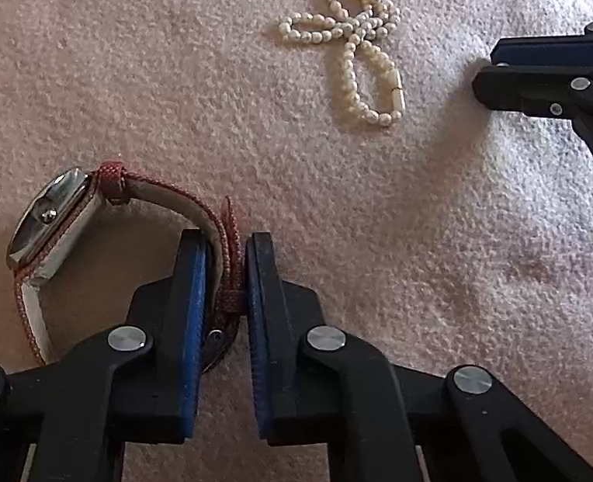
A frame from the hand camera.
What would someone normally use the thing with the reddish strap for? Telling the time
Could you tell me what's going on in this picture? A black and blue gripper is closing around the red strap of a wristwatch on a soft pinkish cloth, with a string of pearly beads lying nearby.
distance camera the spot at (405, 291)
(in inches) Leave out the unit. 5.6
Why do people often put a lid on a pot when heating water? A lid keeps the heat in, so the water boils sooner.
Find the real distance, not the image one, between the red-strapped wristwatch near (74, 233) and the spot at (426, 324). (in inches) Leave out the unit. 4.1
Depth to the spot at (442, 440), please. (in inches) Leave out the unit. 3.0
I'd like the distance from the camera to the red-strapped wristwatch near (74, 233). (in inches) Leave out the unit. 4.4
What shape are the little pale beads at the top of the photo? The beads are small and round.
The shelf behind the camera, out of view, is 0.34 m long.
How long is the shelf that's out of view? 0.34 m
